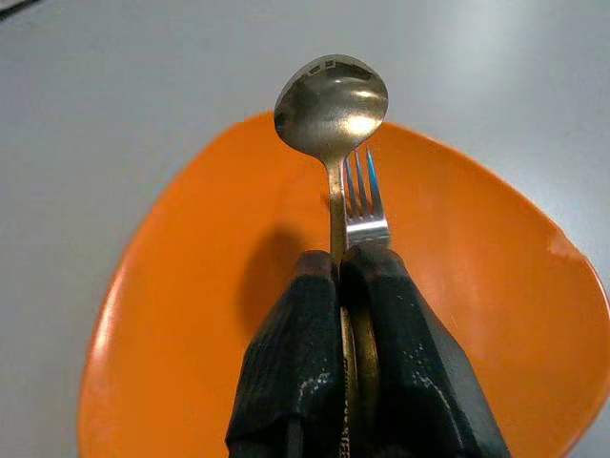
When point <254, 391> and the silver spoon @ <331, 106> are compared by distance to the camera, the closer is point <254, 391>.
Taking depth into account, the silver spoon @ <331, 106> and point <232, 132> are 0.13 metres apart.
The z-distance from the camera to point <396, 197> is 0.21 metres.
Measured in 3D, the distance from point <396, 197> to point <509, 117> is 0.09 metres.
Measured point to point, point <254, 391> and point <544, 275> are 0.16 metres apart.
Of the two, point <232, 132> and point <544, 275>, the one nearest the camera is point <544, 275>.
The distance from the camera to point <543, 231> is 0.18 metres.
